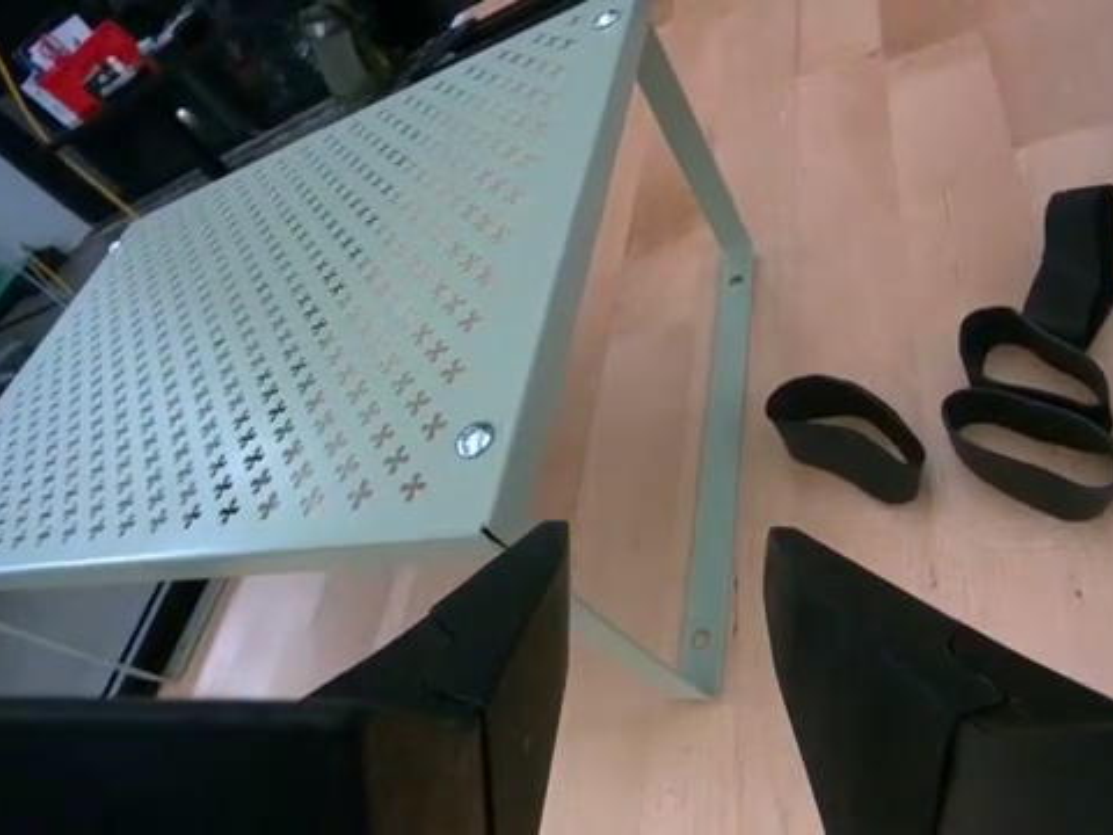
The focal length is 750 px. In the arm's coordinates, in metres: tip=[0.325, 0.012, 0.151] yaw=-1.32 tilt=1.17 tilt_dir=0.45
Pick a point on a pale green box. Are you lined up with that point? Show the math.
Pale green box: at (309, 328)
Spot straight below the gripper: below the image
Offset right in the image ≈ -0.113 m
Offset up in the image ≈ 0.124 m
Image right, in the arm's axes = (cos(yaw), sin(yaw)) = (cos(-1.32), sin(-1.32)) = (0.248, -0.969)
Image up, in the arm's axes = (-sin(yaw), cos(yaw)) = (0.969, 0.248)
Move = offset right · image right + offset up · image up = -0.113 · (0.248, -0.969) + 0.124 · (0.969, 0.248) = (0.092, 0.140) m
Goal = tip + move = (0.325, 0.012) + (0.092, 0.140) = (0.417, 0.152) m
Length of the move = √(0.092² + 0.140²) = 0.168 m
Lined up (within 0.02 m)? 0.168 ≥ 0.02, so no
